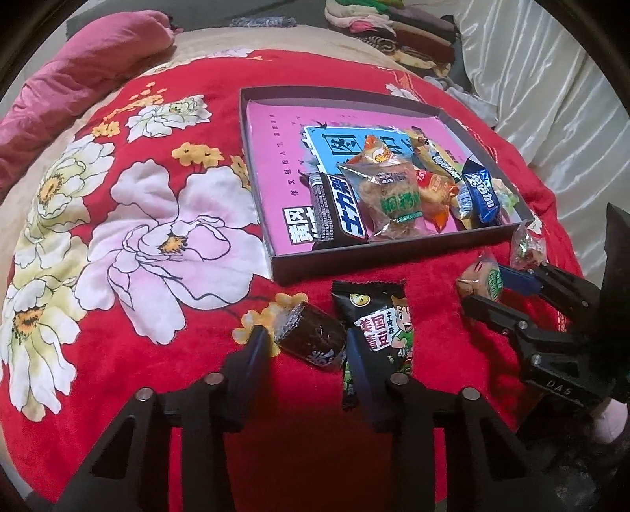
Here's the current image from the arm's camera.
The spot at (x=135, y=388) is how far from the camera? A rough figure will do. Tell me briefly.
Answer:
10 cm or so.
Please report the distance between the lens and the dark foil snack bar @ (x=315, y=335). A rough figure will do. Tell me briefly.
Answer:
11 cm from the camera.
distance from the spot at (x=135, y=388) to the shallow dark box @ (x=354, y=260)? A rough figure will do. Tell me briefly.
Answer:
About 15 cm apart.
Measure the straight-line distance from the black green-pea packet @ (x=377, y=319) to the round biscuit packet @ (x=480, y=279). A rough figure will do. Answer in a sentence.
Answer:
My estimate is 9 cm.
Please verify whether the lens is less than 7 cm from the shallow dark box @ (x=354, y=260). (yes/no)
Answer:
no
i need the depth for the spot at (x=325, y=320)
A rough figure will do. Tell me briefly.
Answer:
Depth: 12 cm.
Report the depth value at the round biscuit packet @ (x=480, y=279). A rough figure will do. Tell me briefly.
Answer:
Estimated at 15 cm.
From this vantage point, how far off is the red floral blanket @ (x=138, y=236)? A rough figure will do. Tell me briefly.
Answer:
Close to 15 cm.
